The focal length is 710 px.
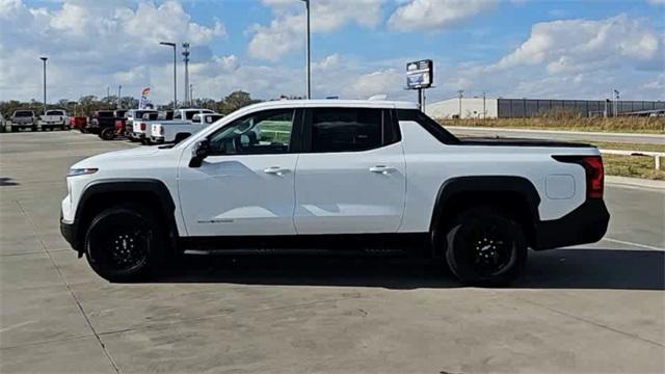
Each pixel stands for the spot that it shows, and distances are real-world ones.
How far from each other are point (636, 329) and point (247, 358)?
10.1ft

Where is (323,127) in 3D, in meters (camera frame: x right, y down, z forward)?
(-0.09, -0.60, 7.11)

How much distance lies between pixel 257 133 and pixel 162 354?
9.00ft

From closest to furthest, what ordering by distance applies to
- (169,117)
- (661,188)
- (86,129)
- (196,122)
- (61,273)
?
(61,273)
(661,188)
(196,122)
(169,117)
(86,129)

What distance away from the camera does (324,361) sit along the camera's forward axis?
16.1ft

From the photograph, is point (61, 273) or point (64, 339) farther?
point (61, 273)

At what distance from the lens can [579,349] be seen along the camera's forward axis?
16.8ft

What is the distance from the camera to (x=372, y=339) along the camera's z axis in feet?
17.6

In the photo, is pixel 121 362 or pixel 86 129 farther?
pixel 86 129

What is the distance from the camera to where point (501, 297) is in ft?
21.7

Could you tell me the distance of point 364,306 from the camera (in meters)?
6.26

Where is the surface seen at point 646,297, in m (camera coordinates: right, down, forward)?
(2.97, 1.05, 6.66)

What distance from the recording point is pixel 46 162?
26375mm

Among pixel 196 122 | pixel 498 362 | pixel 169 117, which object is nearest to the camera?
pixel 498 362

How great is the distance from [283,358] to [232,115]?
302 cm

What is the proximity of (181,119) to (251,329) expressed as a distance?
31887 mm

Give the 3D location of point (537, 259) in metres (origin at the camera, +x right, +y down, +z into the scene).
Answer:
(2.46, 0.86, 8.45)

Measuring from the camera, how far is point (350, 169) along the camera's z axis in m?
6.88

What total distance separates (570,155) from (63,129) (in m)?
68.4

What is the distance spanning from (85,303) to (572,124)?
5947 cm

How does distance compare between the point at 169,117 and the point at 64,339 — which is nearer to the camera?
the point at 64,339

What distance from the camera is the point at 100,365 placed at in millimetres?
4832

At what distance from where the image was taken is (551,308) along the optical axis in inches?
246
